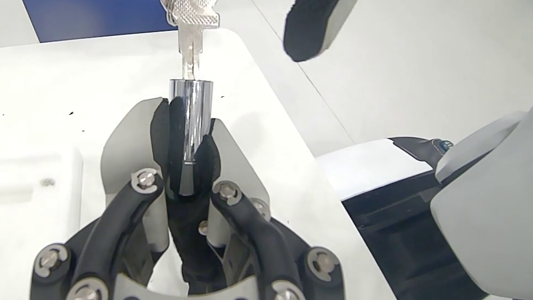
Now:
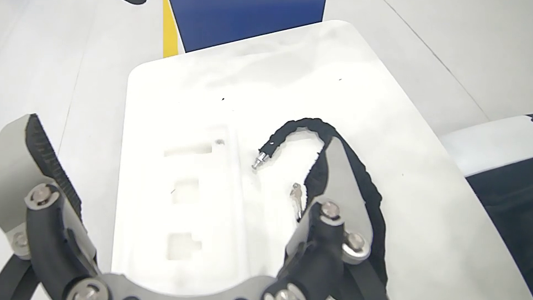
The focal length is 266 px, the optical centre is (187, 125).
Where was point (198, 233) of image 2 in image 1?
out of view
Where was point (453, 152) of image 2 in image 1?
[326, 173]
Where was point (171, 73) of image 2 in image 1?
[2, 70]
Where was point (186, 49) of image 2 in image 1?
[39, 40]
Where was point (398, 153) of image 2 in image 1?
[282, 192]
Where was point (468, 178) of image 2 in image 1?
[343, 202]
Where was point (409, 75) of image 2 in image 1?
[287, 94]
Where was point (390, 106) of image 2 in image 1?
[274, 133]
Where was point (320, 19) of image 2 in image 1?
hidden
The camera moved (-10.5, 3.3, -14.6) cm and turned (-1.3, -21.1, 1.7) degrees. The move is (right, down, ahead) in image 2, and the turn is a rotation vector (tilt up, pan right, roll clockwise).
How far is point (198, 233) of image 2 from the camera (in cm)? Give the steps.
Match in image 1: out of view, so can't triangulate
Depth by eye ≈ 41.9 cm
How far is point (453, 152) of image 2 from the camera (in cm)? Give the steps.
Match in image 1: (326, 173)
Lens distortion: too large to triangulate
Depth by eye ≈ 66.2 cm
